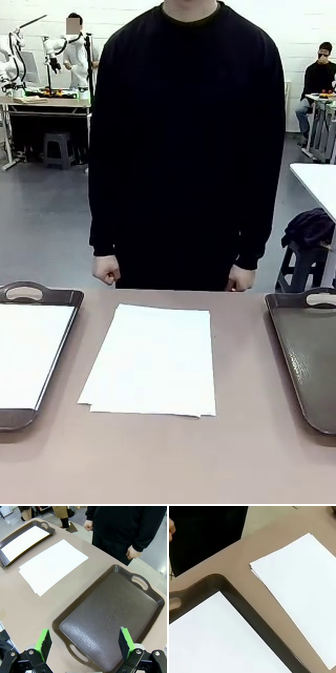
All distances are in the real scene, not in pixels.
Work out how far the spot at pixel <279, 665> is from the spot at pixel <313, 550>. Roughly is fine. -> Roughly 32 cm
Say the depth of the spot at pixel <284, 634>. Roughly is fine. -> Roughly 48 cm
Compute the depth of the spot at pixel <279, 665> in camera coordinates. Roughly is fine. -> Roughly 44 cm
At what distance from the camera does the spot at pixel <313, 550> appear? Roughly is fine. -> Roughly 61 cm
Which is the more distant of the spot at pixel <232, 660> and the spot at pixel <273, 523>? -> The spot at pixel <273, 523>
Say the depth of the spot at pixel <284, 595>. Roughly is fine. -> Roughly 52 cm
